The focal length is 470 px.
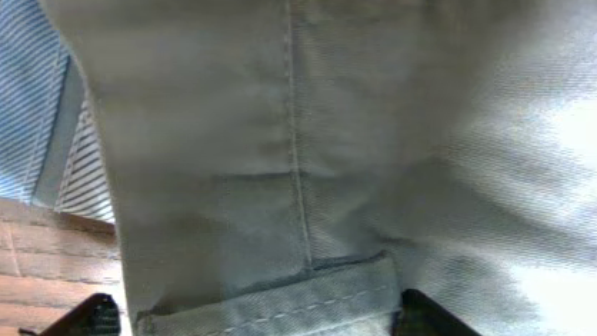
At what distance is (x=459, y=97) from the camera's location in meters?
0.10

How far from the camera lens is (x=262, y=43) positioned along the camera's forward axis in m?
0.09

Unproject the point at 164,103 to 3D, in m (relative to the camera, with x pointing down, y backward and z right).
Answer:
(-0.013, -0.091, -0.027)

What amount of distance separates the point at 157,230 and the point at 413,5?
70mm

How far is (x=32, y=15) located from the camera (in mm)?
83

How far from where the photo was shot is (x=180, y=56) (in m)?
0.09

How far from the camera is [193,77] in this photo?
0.09 m

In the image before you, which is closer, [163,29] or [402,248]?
[163,29]

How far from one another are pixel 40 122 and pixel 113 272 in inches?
1.58

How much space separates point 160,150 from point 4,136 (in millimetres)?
33

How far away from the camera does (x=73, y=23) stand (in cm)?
8.3

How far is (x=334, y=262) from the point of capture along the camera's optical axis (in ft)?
0.34

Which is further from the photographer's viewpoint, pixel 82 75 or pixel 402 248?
pixel 402 248

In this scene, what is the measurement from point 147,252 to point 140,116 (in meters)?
0.03

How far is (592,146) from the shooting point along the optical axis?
11.1cm

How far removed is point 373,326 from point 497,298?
3.5 centimetres

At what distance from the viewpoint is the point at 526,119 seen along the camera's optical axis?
0.346ft

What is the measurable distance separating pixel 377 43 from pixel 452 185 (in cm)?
3.6

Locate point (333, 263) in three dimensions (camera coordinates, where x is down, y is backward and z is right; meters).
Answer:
(0.021, -0.103, 0.007)

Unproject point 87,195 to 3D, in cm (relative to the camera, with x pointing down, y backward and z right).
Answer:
(0.6, -9.8, -4.6)
